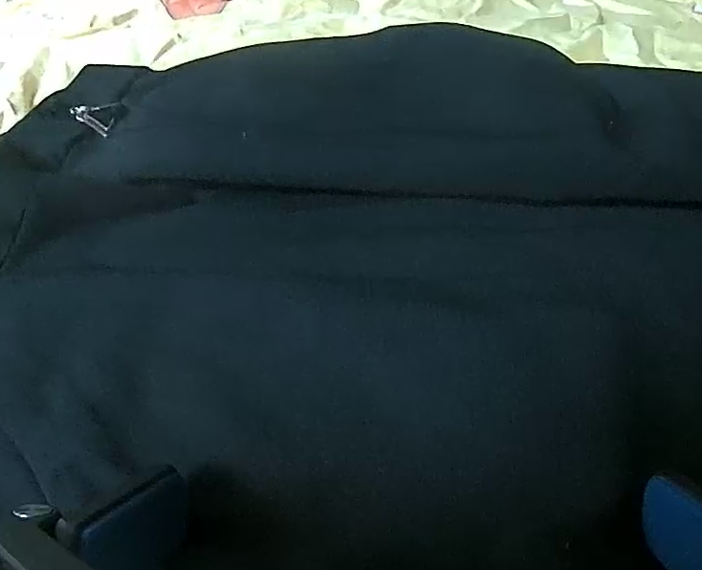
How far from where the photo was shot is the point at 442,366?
0.596 ft

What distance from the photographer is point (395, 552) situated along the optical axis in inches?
5.76

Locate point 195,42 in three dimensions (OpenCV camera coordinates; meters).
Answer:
(-0.105, -0.160, 0.450)

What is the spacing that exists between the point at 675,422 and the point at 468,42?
220 mm

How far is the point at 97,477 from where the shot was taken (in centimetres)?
16.6

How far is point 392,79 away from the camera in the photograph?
29.8 centimetres

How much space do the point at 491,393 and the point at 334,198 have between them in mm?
101

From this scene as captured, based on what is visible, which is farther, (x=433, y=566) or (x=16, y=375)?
(x=16, y=375)

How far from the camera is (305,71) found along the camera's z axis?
31.9 centimetres

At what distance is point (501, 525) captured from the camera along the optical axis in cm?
14.8

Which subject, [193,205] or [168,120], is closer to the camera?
[193,205]

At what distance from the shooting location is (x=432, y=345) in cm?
18.7

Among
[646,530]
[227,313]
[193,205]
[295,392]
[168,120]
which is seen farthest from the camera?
[168,120]

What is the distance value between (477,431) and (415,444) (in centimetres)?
1.5

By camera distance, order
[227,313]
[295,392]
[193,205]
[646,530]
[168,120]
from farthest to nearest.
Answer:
[168,120], [193,205], [227,313], [295,392], [646,530]

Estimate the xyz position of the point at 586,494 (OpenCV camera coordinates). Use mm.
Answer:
(53, 47, 150)

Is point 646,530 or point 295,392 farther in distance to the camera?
point 295,392

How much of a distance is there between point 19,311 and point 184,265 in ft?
0.190

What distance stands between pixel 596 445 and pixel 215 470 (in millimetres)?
90

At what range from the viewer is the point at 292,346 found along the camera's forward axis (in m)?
0.193

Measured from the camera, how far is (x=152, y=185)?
0.254m

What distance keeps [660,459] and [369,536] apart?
72mm

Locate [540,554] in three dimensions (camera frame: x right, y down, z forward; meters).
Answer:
(0.040, 0.058, 0.142)
